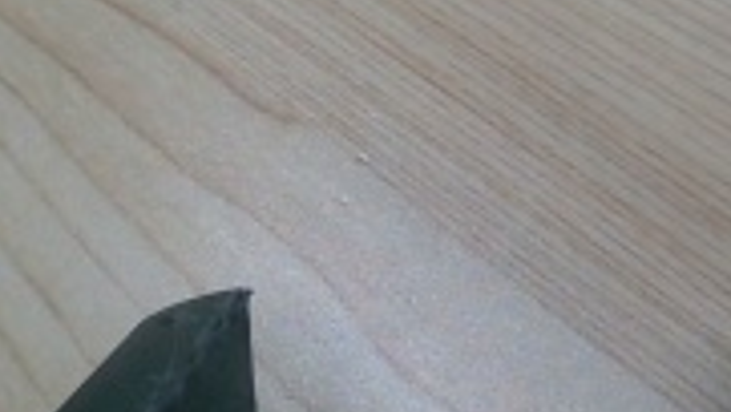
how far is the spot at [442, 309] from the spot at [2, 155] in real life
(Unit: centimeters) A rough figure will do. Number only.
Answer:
7
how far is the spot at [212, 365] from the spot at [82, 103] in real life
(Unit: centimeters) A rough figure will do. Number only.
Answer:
8
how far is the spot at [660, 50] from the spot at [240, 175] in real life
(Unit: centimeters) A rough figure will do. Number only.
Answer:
7
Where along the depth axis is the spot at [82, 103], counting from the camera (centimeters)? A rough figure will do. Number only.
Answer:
14
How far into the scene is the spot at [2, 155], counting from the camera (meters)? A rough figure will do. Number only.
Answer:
0.14
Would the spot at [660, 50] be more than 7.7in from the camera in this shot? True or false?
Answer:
false
